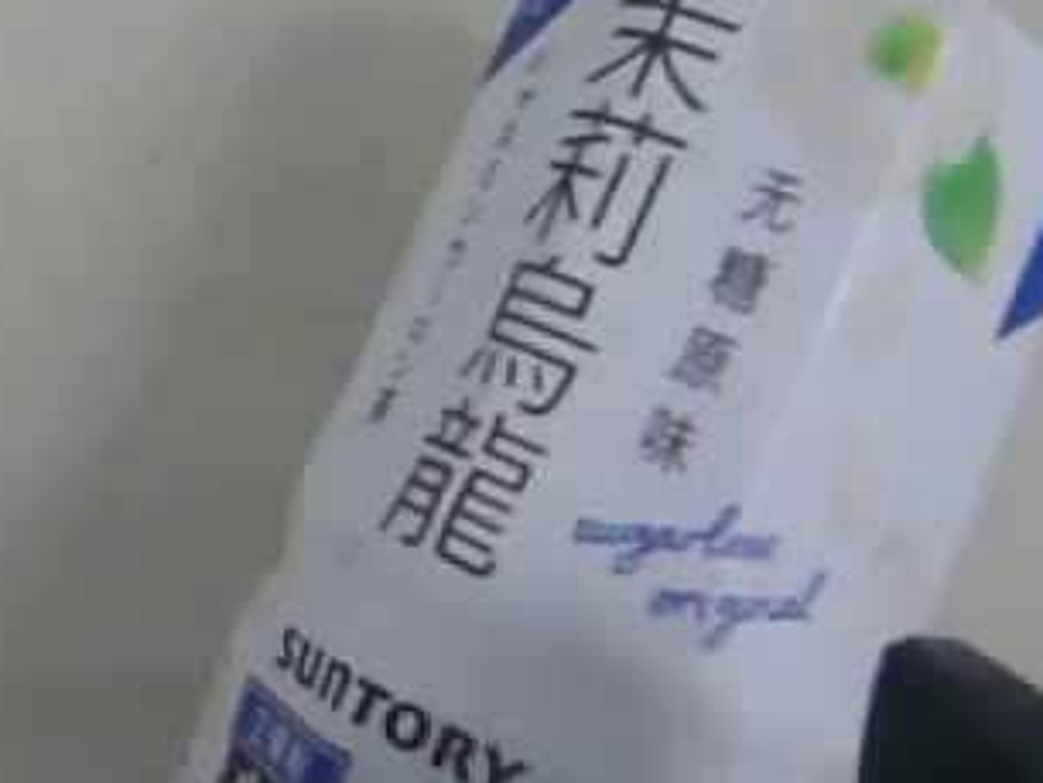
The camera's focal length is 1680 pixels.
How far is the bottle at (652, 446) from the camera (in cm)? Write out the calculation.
Real size ≈ 5.8 cm
Opposite edges: (371, 338), (952, 562)
Size in pixels = √((952 − 371)² + (562 − 338)²) = 623 px
Distance from the camera = focal length × real size / size in pixels = 1680 × 5.8 / 623 = 15.6 cm
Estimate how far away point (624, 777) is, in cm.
14.3
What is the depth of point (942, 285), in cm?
15.0
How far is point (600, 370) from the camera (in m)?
0.149
